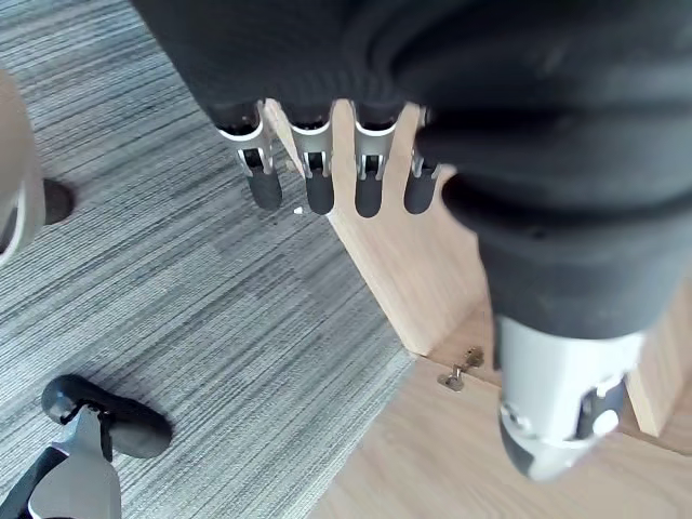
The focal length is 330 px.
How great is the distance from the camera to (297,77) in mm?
62

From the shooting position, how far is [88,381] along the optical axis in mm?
486

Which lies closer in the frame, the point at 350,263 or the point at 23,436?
the point at 23,436

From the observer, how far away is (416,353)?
73.5 centimetres

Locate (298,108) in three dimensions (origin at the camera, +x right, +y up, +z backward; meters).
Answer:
(-0.017, 0.049, -0.101)

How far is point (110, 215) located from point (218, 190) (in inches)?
6.28

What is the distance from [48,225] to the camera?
458 millimetres

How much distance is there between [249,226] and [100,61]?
1.030ft

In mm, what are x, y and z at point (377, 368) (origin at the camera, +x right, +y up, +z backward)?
(51, -220, -730)

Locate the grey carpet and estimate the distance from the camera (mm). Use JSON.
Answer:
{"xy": [195, 292], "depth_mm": 548}

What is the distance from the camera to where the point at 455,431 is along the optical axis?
543mm

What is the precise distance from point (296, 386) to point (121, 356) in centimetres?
29.6

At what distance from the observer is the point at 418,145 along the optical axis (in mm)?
58

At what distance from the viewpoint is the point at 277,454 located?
62.5cm

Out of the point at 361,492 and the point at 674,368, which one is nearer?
the point at 674,368

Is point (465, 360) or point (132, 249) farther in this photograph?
point (465, 360)

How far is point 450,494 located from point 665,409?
0.964ft

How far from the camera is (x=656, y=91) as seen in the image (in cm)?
3.6
